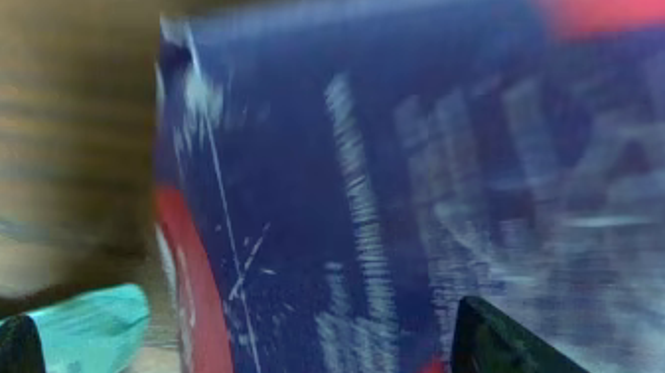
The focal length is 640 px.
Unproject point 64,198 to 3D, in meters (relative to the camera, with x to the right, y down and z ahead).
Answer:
(-0.059, 0.003, 0.134)

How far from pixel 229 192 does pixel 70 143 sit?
0.056 m

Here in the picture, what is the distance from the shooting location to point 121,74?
0.138 meters

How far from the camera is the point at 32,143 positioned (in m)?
0.132

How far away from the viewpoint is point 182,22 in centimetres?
14.2

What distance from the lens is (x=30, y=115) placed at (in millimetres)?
131

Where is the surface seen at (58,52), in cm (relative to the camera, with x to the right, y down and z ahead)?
(-6.1, -3.0, 13.3)

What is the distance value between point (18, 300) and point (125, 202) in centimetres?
3.1

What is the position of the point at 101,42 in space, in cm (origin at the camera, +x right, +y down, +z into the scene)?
(-5.2, -3.2, 13.6)

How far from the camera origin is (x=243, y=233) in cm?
9.9

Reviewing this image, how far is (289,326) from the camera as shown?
101mm

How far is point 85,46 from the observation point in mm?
135

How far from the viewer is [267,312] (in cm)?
10.0

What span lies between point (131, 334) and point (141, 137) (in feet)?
0.142

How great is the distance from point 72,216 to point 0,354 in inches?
2.45

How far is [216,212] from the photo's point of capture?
0.098 m
